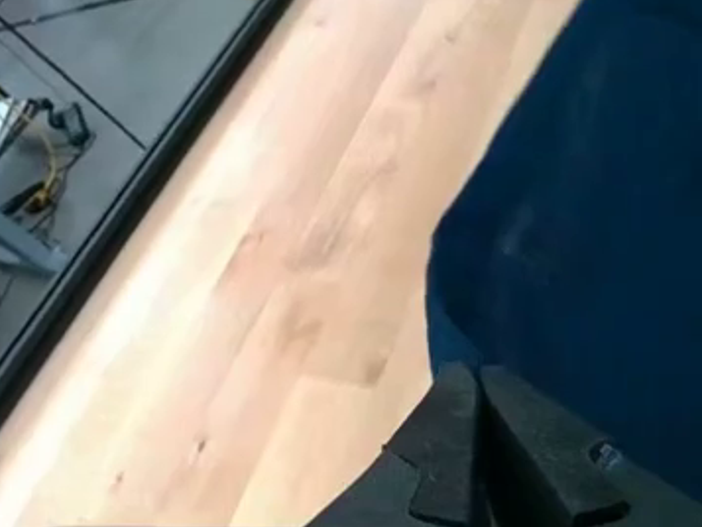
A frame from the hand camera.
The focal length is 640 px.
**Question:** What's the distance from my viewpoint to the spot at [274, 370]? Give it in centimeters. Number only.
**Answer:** 34.0

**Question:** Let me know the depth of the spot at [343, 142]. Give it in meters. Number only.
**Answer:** 0.440

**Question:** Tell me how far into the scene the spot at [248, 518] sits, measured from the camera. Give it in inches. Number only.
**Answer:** 11.5

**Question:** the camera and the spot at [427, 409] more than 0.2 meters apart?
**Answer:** no

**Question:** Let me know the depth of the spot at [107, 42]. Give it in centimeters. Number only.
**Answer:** 349.7

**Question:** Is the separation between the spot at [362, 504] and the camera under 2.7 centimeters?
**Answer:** no

